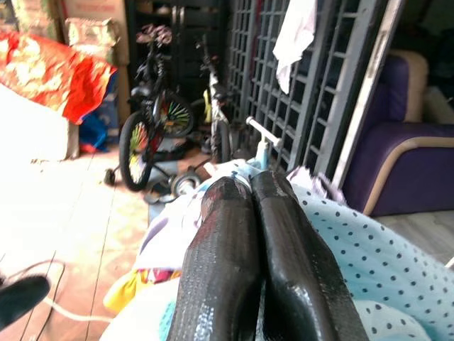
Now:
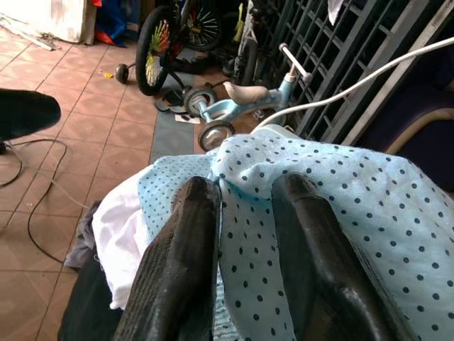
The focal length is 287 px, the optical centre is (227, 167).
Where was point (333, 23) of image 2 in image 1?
[286, 92]
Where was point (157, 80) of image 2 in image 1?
[143, 175]
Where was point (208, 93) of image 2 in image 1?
[192, 177]
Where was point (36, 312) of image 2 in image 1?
out of view
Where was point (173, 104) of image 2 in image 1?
[161, 194]
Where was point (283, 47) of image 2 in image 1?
[250, 120]
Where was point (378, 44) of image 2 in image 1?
[330, 102]
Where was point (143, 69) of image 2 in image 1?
[128, 171]
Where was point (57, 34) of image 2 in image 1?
[44, 157]
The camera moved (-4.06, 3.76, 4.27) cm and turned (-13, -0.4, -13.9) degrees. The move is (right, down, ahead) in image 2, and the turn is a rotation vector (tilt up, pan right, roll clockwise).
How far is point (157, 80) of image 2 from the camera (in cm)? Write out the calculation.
In image 1: (143, 175)
Lens distortion: small
With the camera's turn undone = (143, 175) rotated by (13, 0.4, 13.9) degrees = (151, 89)
Shift in y = 89 - 80 = 9 px, too small to triangulate
Depth ≈ 143.2 cm
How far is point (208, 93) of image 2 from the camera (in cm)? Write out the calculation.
In image 1: (192, 177)
Lens distortion: small
With the camera's turn undone = (192, 177) rotated by (13, 0.4, 13.9) degrees = (200, 103)
Shift in y = 103 - 93 = 10 px
Pixels from centre = 103 - 167 = -64 px
Depth = (focal length * move down - pixels from centre * move ahead) / shift = (287 * 3.76 - (-64) * 4.27) / 10 = (1079.12 - (-273.28)) / 10 = 1352.4 / 10 = 135.2 cm
